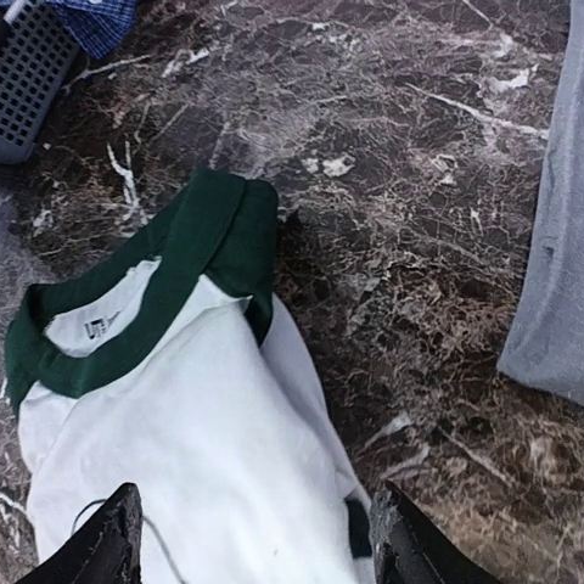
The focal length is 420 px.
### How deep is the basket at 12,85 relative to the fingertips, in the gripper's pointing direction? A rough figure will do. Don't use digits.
Thirty centimetres.

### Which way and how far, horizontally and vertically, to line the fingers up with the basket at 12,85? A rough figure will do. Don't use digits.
Left by twenty-three centimetres, up by thirteen centimetres.

